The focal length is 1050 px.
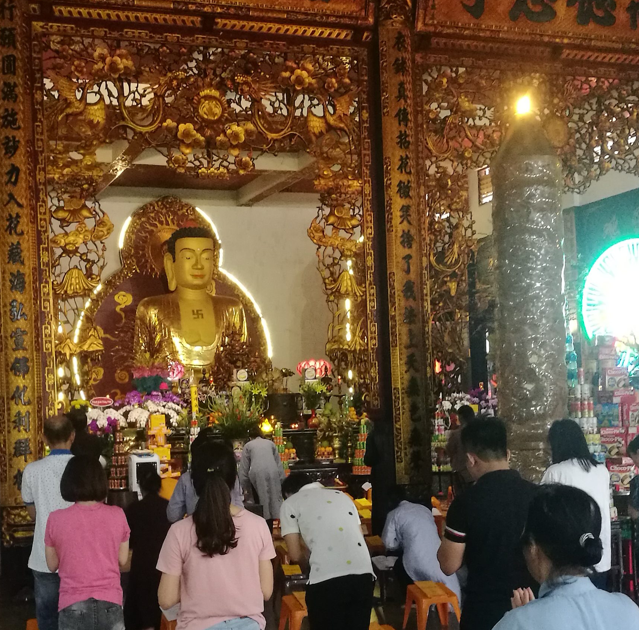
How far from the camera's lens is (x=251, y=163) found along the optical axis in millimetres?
8103

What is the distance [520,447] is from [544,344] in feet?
2.18

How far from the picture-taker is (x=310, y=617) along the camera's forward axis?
165 inches

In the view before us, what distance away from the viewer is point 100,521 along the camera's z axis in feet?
13.1

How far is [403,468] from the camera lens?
27.2 ft

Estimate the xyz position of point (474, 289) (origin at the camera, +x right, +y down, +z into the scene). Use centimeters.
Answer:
(168, -27, 1166)

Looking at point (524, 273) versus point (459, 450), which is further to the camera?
point (524, 273)

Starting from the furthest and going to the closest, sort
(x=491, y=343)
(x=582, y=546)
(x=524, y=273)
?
(x=491, y=343), (x=524, y=273), (x=582, y=546)

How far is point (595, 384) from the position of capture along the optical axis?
26.4 feet

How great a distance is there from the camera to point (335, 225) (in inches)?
339

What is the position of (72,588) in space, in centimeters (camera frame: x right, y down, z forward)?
(-95, 105, 393)

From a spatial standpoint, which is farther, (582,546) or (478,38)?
(478,38)

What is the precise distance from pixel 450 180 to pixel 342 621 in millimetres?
5120

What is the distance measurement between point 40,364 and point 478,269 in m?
6.20

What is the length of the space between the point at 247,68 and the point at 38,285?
2.36 metres

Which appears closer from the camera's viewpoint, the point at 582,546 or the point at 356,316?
the point at 582,546

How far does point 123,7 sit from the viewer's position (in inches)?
303

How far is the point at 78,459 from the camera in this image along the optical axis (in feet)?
13.0

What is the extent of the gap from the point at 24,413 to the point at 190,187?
7209 millimetres

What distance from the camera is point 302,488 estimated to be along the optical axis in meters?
4.46

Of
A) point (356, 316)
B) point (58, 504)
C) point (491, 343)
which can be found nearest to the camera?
point (58, 504)

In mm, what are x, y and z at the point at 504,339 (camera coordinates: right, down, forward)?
(1176, 158, 6779)

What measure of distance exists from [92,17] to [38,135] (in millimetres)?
970
